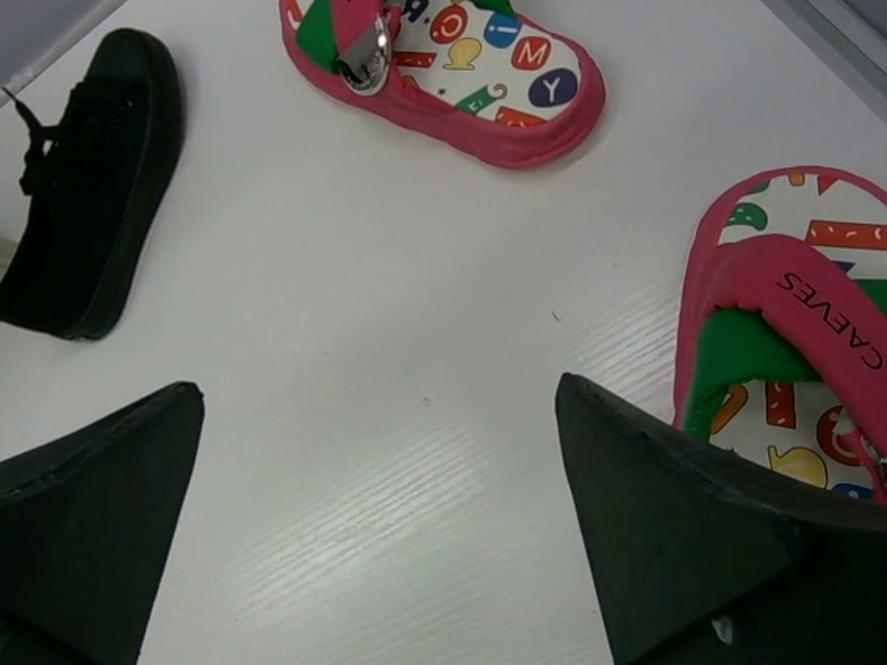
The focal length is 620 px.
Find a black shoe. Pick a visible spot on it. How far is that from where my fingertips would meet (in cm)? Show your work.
Where the fingertips would meet: at (377, 392), depth ≈ 14.9 cm
Black shoe: at (94, 186), depth ≈ 44.7 cm
Ahead = object depth - fingertip depth = 44.7 - 14.9 = 29.8 cm
Right of the fingertips ≈ -21.6 cm
Down from the fingertips ≈ -11.1 cm
Distance = √(ahead² + right² + down²) = √(29.8² + (-21.6)² + (-11.1)²) = 38.4 cm
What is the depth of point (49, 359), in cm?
49.0
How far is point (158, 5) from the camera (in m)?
0.538
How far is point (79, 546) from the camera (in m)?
0.092
